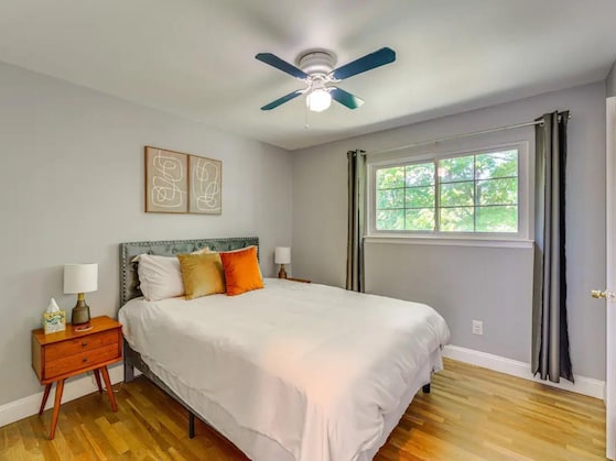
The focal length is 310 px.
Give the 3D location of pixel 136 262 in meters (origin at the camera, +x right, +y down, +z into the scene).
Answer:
(-1.50, 0.28, 2.62)

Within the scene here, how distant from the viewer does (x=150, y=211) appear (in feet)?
9.04

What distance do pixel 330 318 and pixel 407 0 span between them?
1.81 m

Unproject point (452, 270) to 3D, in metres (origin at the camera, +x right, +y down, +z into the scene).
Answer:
(1.40, 0.39, 3.09)

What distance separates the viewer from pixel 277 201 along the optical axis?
4.16 metres

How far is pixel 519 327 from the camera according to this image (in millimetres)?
2764

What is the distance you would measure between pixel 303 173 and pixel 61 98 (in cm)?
271

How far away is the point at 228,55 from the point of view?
193 centimetres

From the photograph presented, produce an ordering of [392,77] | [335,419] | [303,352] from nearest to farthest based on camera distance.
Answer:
[335,419]
[303,352]
[392,77]

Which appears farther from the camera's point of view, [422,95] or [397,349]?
[422,95]

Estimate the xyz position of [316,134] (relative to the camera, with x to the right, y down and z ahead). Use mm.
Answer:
(92, -1133, 3659)

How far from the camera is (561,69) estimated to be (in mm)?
2241

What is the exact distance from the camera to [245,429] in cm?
151

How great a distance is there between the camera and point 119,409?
2.15m

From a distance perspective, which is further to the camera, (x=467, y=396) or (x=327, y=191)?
(x=327, y=191)

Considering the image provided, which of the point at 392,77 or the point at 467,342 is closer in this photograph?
the point at 392,77

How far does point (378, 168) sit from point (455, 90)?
125cm

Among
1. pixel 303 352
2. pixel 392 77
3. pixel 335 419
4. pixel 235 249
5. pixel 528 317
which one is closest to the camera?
pixel 335 419

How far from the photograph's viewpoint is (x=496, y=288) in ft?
9.42

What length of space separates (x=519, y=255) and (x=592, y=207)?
60 centimetres

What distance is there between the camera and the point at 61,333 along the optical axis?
6.54 ft

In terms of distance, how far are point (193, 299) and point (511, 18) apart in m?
2.77

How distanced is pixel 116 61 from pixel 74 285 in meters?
1.53
